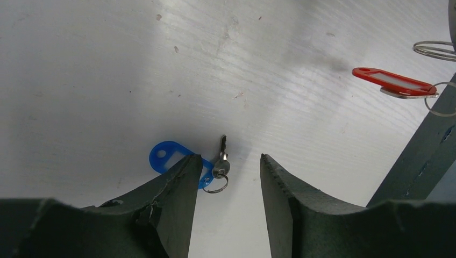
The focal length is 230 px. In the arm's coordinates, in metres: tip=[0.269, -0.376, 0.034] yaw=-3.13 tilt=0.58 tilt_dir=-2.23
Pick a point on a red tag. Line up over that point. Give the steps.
Red tag: pixel (399, 84)
Where the gripper would land: (222, 151)
Offset right in the image ~ 0.099 m
Offset up in the image ~ 0.047 m
Image right, in the arm's axes = (cos(yaw), sin(yaw)) = (cos(-3.13), sin(-3.13)) = (-1.000, -0.012)
Image up, in the arm's axes = (-sin(yaw), cos(yaw)) = (0.012, -1.000)
Move = offset right * image right + offset up * image up = 0.099 * (-1.000, -0.012) + 0.047 * (0.012, -1.000) = (-0.098, -0.048) m
Goal = tip + move = (0.269, -0.376) + (-0.098, -0.048) = (0.171, -0.424) m
Length of the move = sqrt((-0.098)**2 + (-0.048)**2) = 0.109 m
Lined up before moving (within 0.02 m)? 0.109 >= 0.02, so no
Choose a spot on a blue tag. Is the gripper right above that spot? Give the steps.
Blue tag: pixel (165, 149)
Where the gripper would land: (222, 151)
Offset right in the image ~ -0.037 m
Offset up in the image ~ 0.009 m
Image right, in the arm's axes = (cos(yaw), sin(yaw)) = (cos(-3.13), sin(-3.13)) = (-1.000, -0.012)
Image up, in the arm's axes = (-sin(yaw), cos(yaw)) = (0.012, -1.000)
Move = offset right * image right + offset up * image up = -0.037 * (-1.000, -0.012) + 0.009 * (0.012, -1.000) = (0.037, -0.009) m
Goal = tip + move = (0.269, -0.376) + (0.037, -0.009) = (0.306, -0.385) m
Length of the move = sqrt(0.037**2 + (-0.009)**2) = 0.038 m
Lined up (within 0.02 m)? 0.038 >= 0.02, so no
